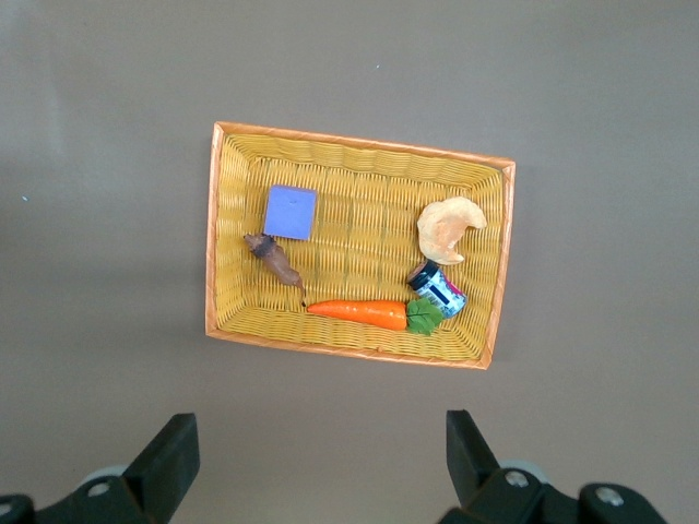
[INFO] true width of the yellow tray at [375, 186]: 27.8 cm
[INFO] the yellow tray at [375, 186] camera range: 59.8 cm
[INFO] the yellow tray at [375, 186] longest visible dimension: 39.0 cm
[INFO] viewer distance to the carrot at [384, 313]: 59.5 cm
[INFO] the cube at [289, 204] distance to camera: 53.8 cm
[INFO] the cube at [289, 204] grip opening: 6.1 cm
